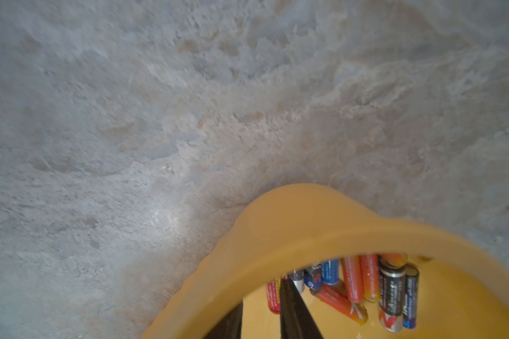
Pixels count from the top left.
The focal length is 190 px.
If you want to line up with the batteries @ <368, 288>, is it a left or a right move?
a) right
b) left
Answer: a
